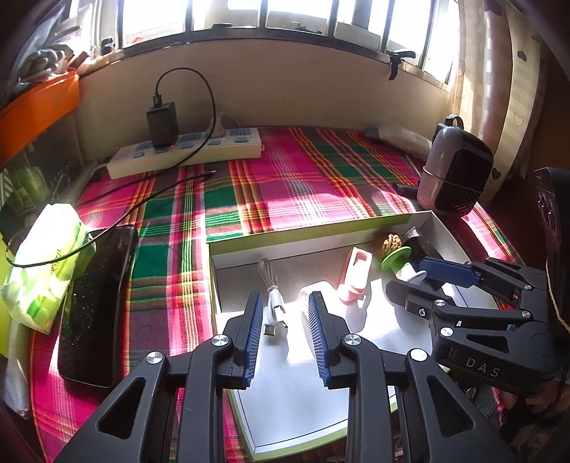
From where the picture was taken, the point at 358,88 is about 38.3cm away.
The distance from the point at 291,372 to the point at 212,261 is 10.0cm.
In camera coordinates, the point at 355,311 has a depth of 16.5cm.
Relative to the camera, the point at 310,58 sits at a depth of 31.9cm.
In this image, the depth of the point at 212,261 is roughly 16.3cm.
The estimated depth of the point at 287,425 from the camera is 10.4cm.
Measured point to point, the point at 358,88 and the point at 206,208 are 42.3cm apart.
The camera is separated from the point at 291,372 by 13.0cm.
